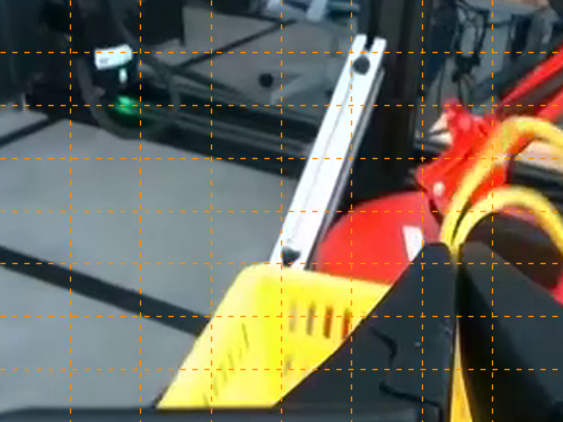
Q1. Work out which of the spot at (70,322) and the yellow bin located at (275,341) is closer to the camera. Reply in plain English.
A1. In the comparison between the spot at (70,322) and the yellow bin located at (275,341), the closer to the camera is the yellow bin located at (275,341).

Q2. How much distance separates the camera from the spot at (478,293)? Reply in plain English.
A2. The distance between the lens and the spot at (478,293) is 0.08 m.

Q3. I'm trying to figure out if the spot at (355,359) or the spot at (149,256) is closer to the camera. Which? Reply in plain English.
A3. Looking at the spot at (355,359) and the spot at (149,256), what sits nearer the lens is the spot at (355,359).

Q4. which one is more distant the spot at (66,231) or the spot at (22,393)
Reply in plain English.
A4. Seen from the camera, of the spot at (66,231) and the spot at (22,393) the further one is the spot at (66,231).

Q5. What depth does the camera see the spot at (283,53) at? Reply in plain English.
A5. In this image, the depth of the spot at (283,53) is roughly 3.23 m.

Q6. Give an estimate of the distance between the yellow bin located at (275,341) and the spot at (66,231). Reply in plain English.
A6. Measured in 3D, the distance from the yellow bin located at (275,341) to the spot at (66,231) is 1.82 m.

